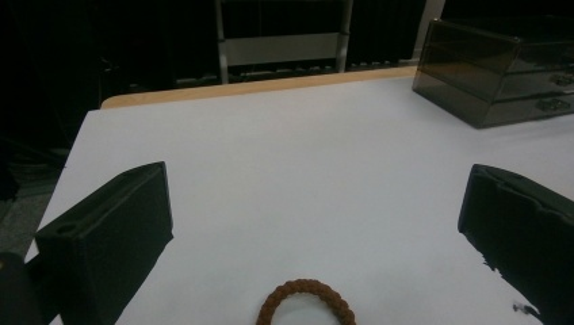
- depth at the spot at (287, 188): 10 in
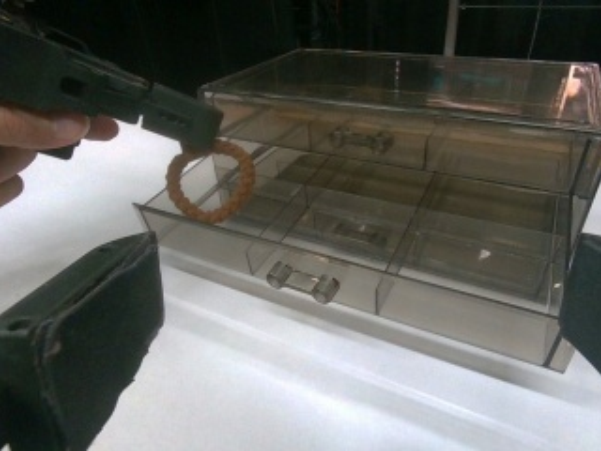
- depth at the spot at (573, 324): 3 in
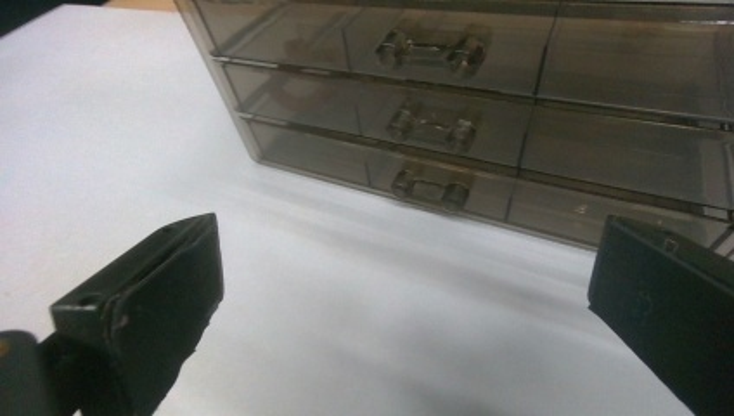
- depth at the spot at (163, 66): 13 in
